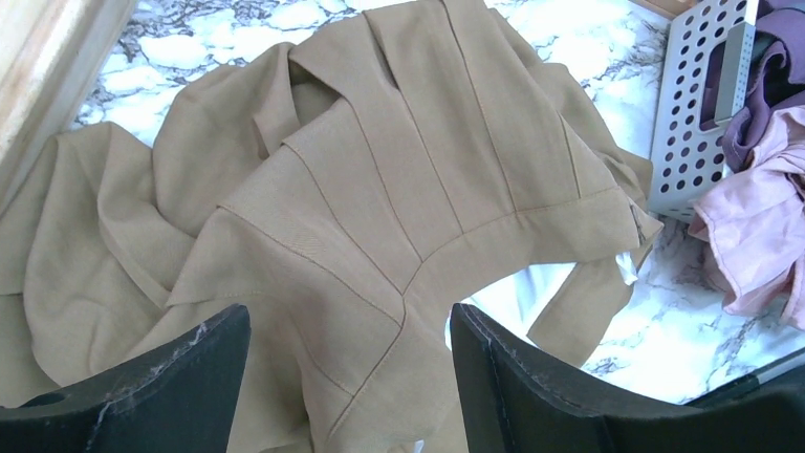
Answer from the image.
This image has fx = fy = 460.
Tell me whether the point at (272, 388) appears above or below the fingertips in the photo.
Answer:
below
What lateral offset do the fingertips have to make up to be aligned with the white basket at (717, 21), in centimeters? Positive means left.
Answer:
-30.0
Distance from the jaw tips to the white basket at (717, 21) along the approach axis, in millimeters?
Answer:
313
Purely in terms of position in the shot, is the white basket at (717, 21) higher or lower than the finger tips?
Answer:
higher
